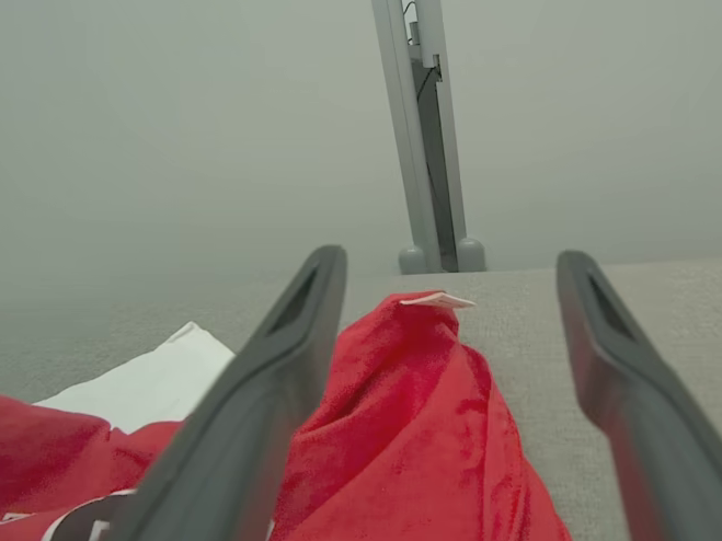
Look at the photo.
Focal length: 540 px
estimated depth of the red cloth at pixel (416,460): 22.7 centimeters.
the spot at (110,474) depth from viewpoint: 26.6 centimeters.
measured depth of the spot at (337,499): 22.1 centimeters.
the spot at (15,418) depth from viewpoint: 26.0 centimeters.
